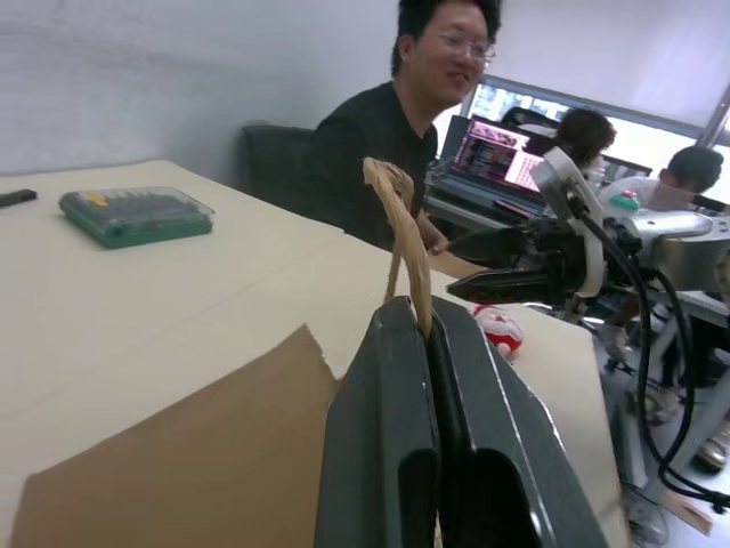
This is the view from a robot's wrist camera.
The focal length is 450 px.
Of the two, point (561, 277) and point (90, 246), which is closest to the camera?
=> point (561, 277)
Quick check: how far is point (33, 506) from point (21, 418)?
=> approx. 8 centimetres
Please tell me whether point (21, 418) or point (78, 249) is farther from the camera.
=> point (78, 249)
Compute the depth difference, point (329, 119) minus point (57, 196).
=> approx. 28 centimetres
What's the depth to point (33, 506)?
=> approx. 25 centimetres
